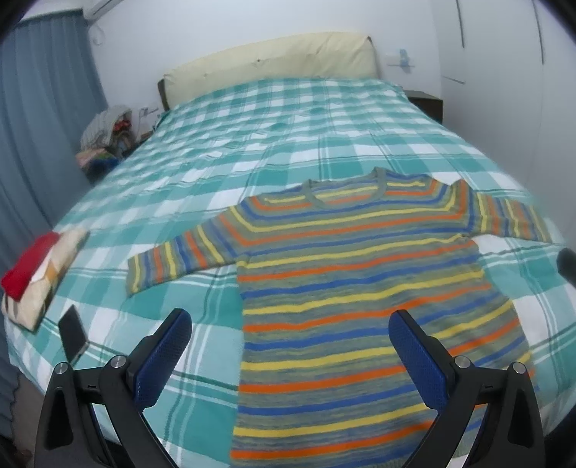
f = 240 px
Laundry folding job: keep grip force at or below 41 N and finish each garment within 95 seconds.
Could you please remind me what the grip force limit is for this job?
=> The grip force limit is 41 N.
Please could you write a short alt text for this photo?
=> A striped long-sleeved top lies spread out on a checked bed in front of a robot gripper.
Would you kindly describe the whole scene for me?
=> A long-sleeved garment with blue, orange and yellow stripes is spread out on a bed with a teal and white checked cover. The bed has a cream headboard against a pale wall, and a grey-blue curtain hangs on the left. Dark gripper fingers reach in from the bottom of the view.
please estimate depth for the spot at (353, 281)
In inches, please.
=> Measured from the camera, the spot at (353, 281) is 11.8 inches away.
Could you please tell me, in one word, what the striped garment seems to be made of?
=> Fabric
